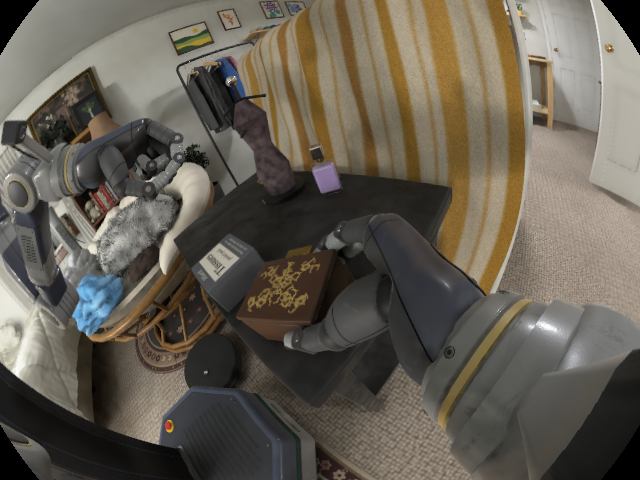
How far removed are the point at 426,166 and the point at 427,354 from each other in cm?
38.6

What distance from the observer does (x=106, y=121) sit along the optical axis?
78.8 cm

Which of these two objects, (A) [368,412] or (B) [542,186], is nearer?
(A) [368,412]

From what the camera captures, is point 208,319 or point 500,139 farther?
point 208,319

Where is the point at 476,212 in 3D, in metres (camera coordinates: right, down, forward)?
(0.280, -0.049, 0.328)

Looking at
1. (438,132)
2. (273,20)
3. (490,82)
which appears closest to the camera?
(490,82)

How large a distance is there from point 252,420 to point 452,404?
60.1 centimetres

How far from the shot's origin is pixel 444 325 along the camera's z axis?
62 mm

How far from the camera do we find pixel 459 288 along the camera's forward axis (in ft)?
0.23

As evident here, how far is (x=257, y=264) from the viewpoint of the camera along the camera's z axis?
0.902 ft

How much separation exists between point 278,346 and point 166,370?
1223 millimetres

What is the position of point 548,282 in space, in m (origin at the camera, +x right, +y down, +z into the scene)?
(0.955, 0.178, 0.566)

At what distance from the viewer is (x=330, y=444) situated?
1.642 ft

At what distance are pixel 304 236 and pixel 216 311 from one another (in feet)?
3.10

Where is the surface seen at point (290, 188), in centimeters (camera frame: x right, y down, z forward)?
(-5.9, -10.3, 43.5)

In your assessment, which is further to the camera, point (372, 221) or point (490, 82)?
point (490, 82)

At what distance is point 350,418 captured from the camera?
55.5 cm

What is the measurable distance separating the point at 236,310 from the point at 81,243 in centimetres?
219.1

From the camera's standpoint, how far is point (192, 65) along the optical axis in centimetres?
143.0

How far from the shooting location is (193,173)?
0.90 m

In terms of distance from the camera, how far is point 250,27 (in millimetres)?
1621

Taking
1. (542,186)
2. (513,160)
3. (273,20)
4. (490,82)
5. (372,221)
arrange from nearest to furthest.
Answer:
(372,221)
(490,82)
(513,160)
(542,186)
(273,20)

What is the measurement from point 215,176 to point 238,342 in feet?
5.59
